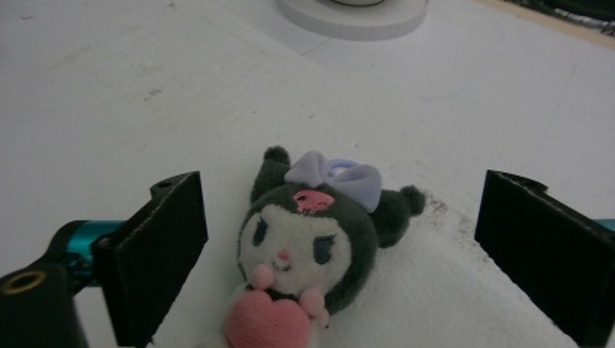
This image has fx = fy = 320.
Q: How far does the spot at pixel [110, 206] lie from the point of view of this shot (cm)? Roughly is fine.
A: 19 centimeters.
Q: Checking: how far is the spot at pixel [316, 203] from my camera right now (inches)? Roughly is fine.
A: 5 inches.
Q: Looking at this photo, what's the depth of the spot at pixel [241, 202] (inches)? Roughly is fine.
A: 8 inches.
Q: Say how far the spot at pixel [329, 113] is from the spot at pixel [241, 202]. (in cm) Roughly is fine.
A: 10 centimeters.
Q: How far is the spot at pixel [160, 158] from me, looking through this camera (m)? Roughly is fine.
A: 0.21 meters.
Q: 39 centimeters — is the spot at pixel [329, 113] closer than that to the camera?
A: Yes.
